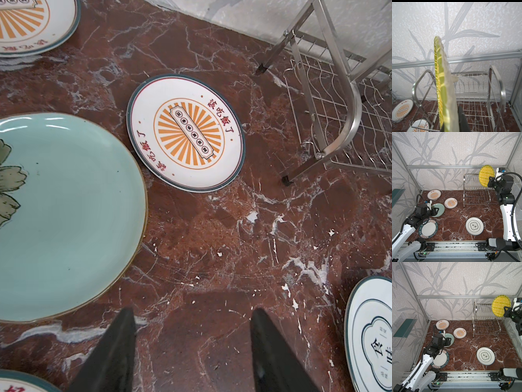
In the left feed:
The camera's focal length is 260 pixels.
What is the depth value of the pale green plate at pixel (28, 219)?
10 inches
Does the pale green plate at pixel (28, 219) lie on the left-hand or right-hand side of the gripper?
Left
